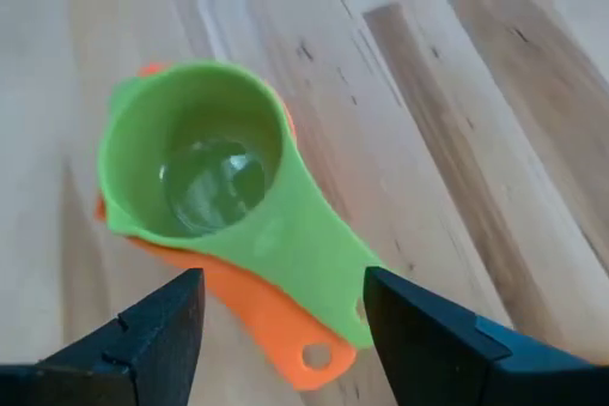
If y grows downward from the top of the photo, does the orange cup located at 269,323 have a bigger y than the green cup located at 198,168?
Yes.
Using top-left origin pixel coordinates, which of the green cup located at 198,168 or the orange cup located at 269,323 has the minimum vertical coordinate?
The green cup.
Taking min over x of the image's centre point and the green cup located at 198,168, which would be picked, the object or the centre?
The object.
